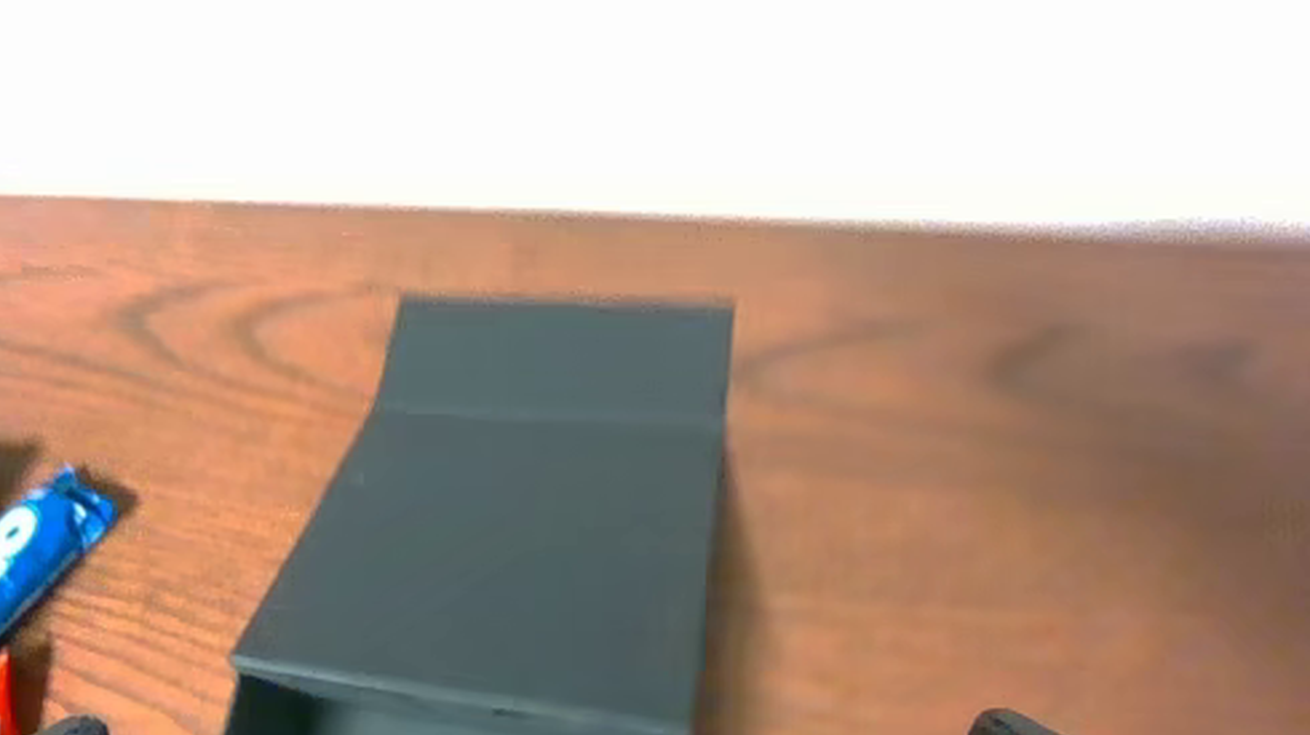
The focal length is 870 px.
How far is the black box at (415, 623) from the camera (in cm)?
39.0
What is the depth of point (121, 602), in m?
0.50
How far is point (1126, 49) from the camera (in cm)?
38.3
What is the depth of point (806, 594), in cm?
42.0
